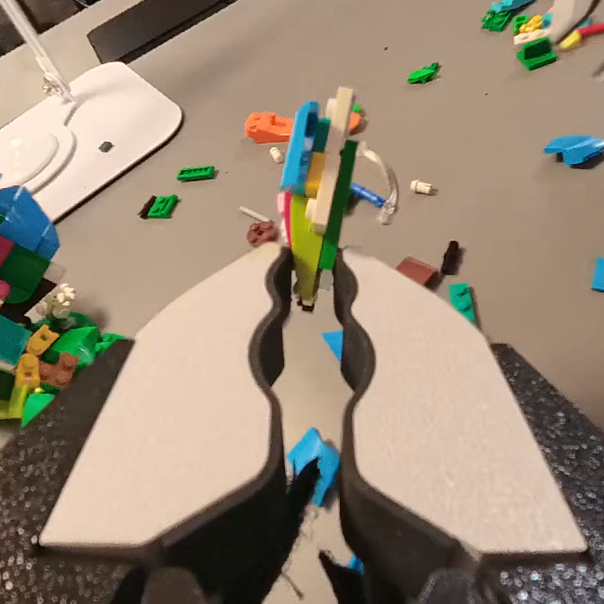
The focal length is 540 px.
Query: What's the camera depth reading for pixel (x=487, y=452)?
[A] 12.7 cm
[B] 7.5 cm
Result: B
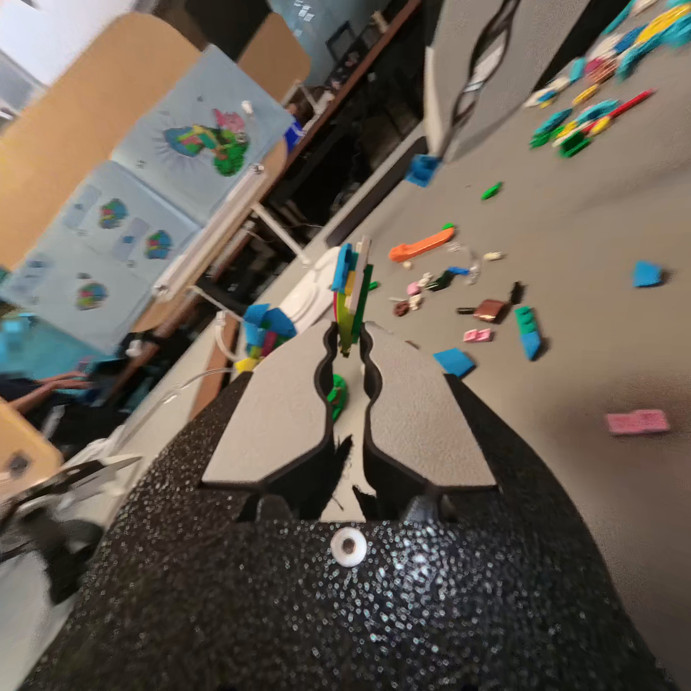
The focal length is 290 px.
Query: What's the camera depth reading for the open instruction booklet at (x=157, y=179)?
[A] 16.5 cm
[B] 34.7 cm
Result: B
